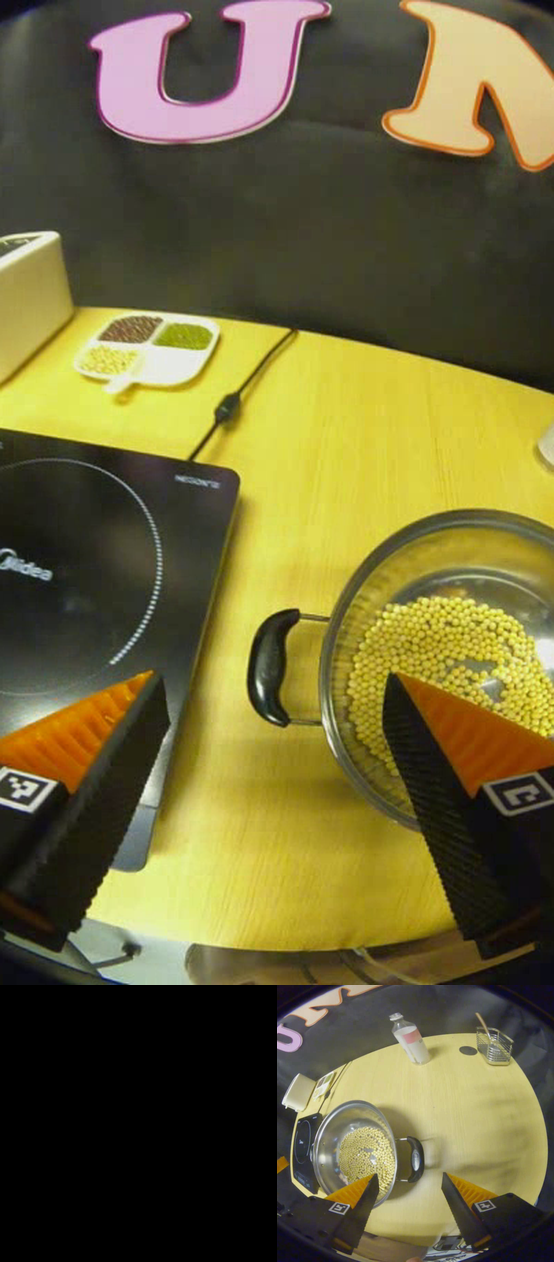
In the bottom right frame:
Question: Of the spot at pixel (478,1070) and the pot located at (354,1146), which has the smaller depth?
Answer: the spot at pixel (478,1070)

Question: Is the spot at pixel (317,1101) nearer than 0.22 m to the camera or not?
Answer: no

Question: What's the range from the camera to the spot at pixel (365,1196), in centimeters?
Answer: about 8.6 cm

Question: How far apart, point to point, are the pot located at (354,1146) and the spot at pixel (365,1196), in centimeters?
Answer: about 24.1 cm

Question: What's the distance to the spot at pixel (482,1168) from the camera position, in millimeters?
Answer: about 190 mm

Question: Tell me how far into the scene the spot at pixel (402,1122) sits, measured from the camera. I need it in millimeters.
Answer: about 275 mm

